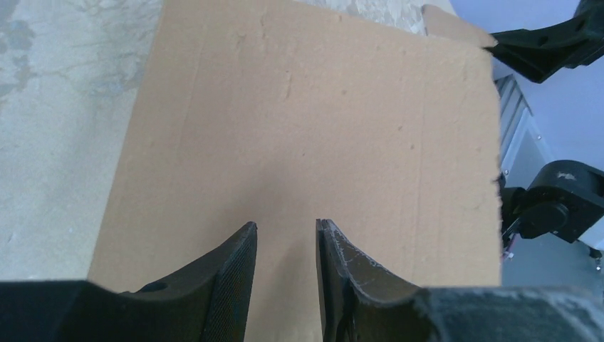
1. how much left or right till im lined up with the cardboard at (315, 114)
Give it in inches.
right 0.6 in
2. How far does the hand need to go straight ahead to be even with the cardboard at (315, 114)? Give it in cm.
7.9 cm
